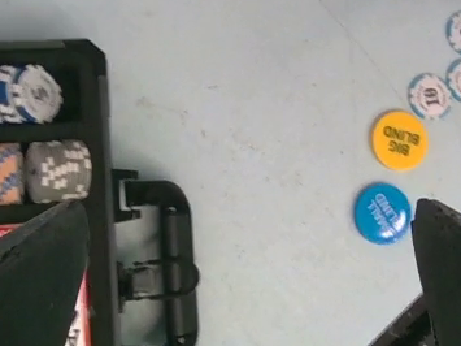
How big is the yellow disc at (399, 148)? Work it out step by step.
Real span ~ 5.1 cm
Edge pixels: (399, 111), (399, 171)
Span in pixels = 171 - 111 = 60 px
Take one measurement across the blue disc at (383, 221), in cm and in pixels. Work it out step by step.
Real span ~ 5.0 cm
Edge pixels: (383, 182), (383, 243)
Span in pixels = 243 - 182 = 61 px
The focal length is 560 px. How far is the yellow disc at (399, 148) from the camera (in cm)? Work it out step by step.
Depth = focal length * real span / span in pixels = 560 * 5.1 / 60 = 47.6 cm
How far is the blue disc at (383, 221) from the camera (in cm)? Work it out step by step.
Depth = focal length * real span / span in pixels = 560 * 5.0 / 61 = 45.9 cm
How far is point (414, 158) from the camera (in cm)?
47.4
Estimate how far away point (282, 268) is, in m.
0.45
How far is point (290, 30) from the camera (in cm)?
46.5
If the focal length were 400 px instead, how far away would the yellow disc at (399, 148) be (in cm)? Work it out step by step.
Depth = focal length * real span / span in pixels = 400 * 5.1 / 60 = 34.0 cm
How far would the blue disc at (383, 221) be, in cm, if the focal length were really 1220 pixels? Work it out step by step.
Depth = focal length * real span / span in pixels = 1220 * 5.0 / 61 = 100.0 cm
